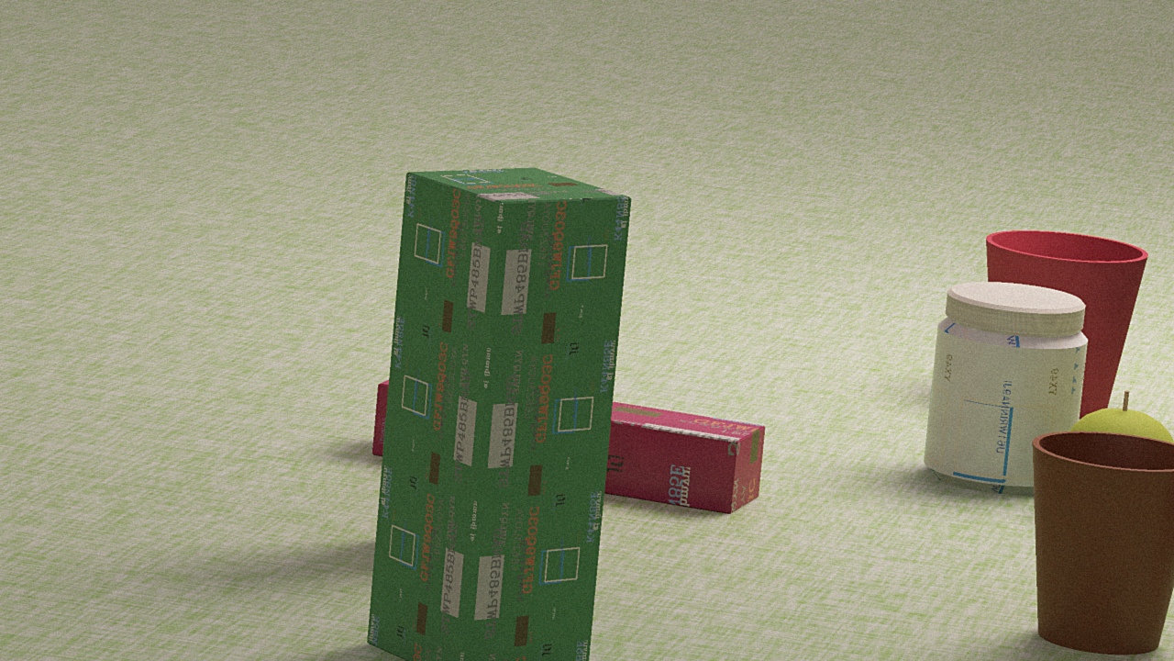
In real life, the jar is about 0.1m long.
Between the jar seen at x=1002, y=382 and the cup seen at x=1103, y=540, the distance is 0.3m.
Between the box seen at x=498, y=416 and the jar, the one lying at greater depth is the jar.
